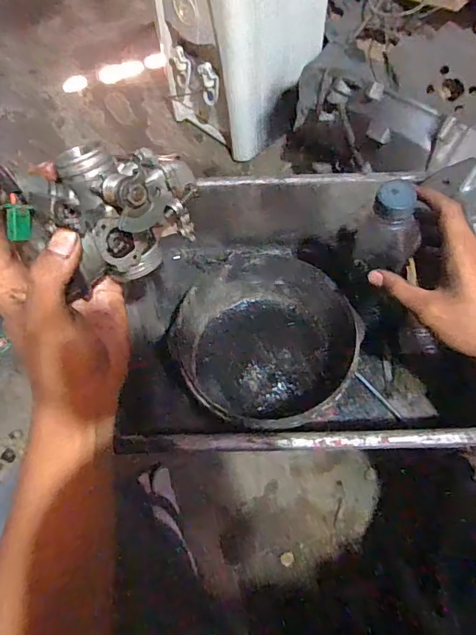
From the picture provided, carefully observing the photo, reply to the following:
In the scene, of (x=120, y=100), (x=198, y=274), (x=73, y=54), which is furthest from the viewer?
(x=73, y=54)

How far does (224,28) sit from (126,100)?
543 millimetres

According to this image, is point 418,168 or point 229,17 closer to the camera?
point 418,168

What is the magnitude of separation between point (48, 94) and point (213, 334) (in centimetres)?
123.3

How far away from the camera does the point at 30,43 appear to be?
59.60 inches

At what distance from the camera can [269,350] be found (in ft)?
1.813

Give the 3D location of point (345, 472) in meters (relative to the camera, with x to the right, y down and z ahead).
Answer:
(0.192, 0.271, 0.838)

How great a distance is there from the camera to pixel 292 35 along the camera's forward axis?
0.980 meters

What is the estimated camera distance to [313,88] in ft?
3.545

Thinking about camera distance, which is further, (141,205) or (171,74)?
(171,74)

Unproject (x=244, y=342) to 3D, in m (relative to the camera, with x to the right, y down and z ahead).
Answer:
(0.008, 0.028, 0.555)

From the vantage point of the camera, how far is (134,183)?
0.814ft

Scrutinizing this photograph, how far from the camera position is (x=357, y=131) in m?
0.743

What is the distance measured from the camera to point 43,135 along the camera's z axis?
4.123 feet

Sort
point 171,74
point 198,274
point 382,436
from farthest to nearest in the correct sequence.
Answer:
point 171,74 > point 198,274 > point 382,436

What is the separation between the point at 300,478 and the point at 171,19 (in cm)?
98.3

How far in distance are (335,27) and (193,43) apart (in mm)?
350

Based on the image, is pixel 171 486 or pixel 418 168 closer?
pixel 418 168

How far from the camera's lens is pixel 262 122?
1.116 m

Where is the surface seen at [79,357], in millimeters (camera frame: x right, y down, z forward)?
(-92, 22, 268)

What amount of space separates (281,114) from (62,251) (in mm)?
1062

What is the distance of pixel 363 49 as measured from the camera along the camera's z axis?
101.6 centimetres

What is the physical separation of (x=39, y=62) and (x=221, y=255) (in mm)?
1343
